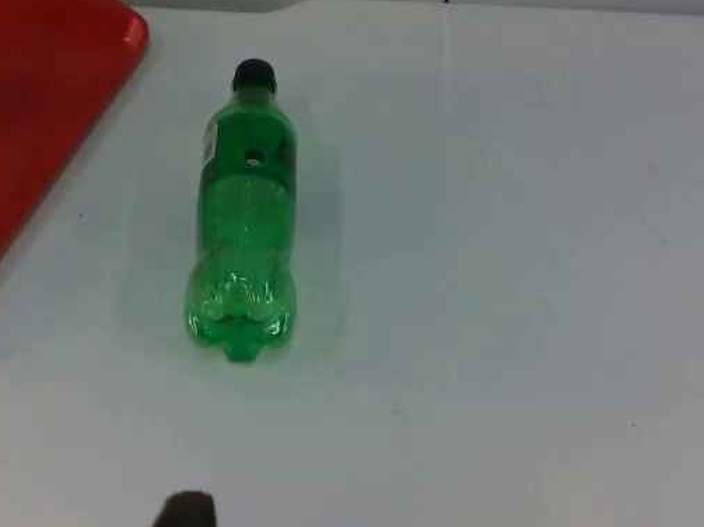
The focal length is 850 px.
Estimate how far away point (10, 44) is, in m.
0.685
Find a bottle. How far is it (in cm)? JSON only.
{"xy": [242, 295], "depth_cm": 44.9}
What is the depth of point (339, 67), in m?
0.665
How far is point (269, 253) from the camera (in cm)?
46.6
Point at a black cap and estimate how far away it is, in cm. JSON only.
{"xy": [254, 71], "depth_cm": 59.5}
